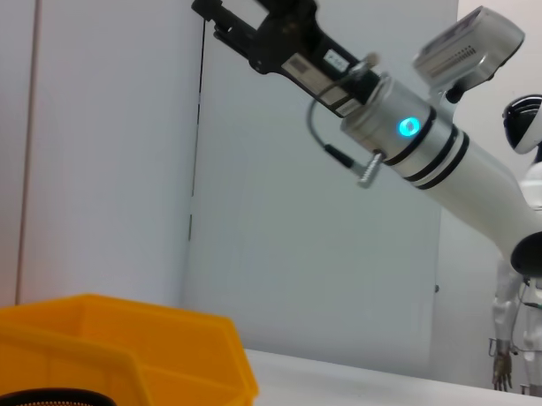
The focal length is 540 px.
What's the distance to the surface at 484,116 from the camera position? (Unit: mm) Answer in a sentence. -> The estimated depth of the surface at 484,116 from the camera is 2437 millimeters.
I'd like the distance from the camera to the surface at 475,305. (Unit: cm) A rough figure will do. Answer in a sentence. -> The distance between the lens and the surface at 475,305 is 240 centimeters.
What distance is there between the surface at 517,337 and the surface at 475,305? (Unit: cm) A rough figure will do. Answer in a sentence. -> Measured in 3D, the distance from the surface at 517,337 to the surface at 475,305 is 62 centimeters.
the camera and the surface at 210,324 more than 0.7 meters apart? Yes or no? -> No.
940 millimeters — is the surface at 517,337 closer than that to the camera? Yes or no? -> No.
